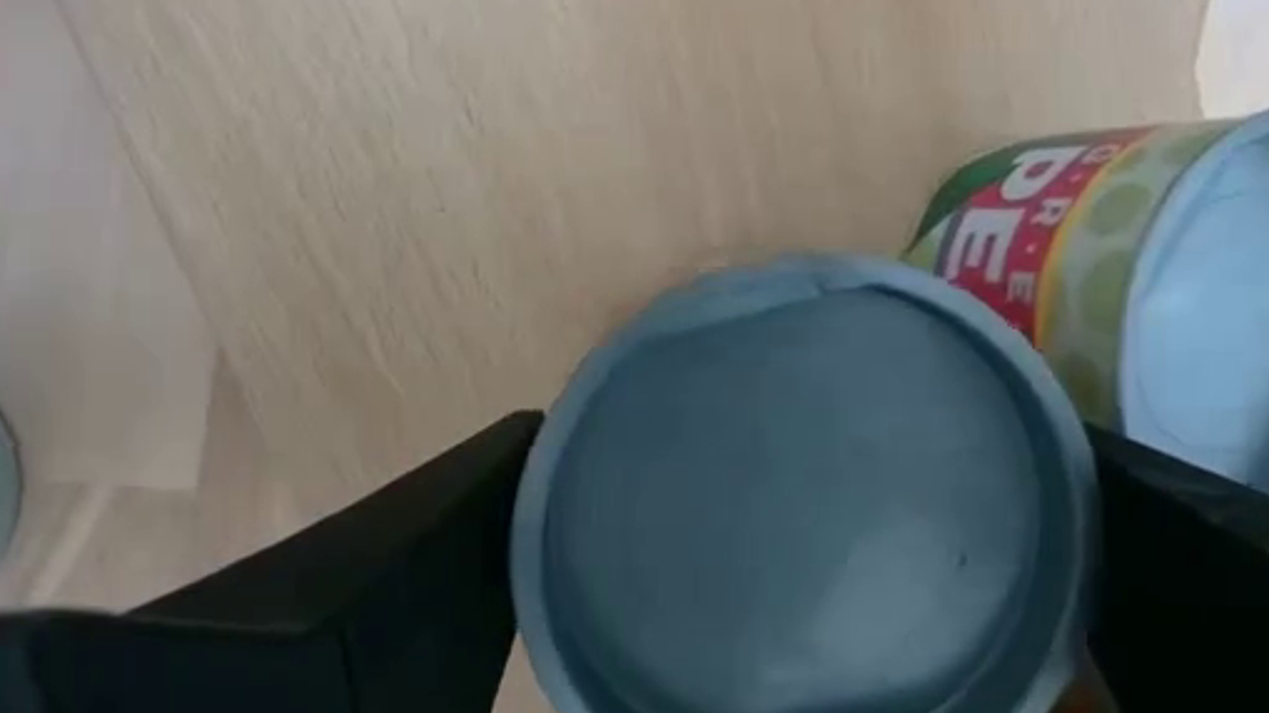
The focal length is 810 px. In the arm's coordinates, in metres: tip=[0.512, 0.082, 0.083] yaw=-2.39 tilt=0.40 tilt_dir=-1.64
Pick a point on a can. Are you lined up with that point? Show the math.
Can: pixel (804, 509)
Going straight down, the gripper lands at: (800, 438)
Error right in the picture ≈ -0.007 m
Error up in the picture ≈ -0.003 m
Picture right, in the arm's axes = (cos(yaw), sin(yaw)) = (cos(-2.39), sin(-2.39)) = (-0.731, -0.683)
Picture up, in the arm's axes = (-sin(yaw), cos(yaw)) = (0.683, -0.731)
Move = error right · picture right + error up · picture up = -0.007 · (-0.731, -0.683) + (-0.003) · (0.683, -0.731) = (0.003, 0.007) m
Goal = tip + move = (0.512, 0.082) + (0.003, 0.007) = (0.515, 0.089) m
Distance to move = √(0.003² + 0.007²) = 0.008 m
Lined up (within 0.02 m)? 0.008 < 0.02, so yes
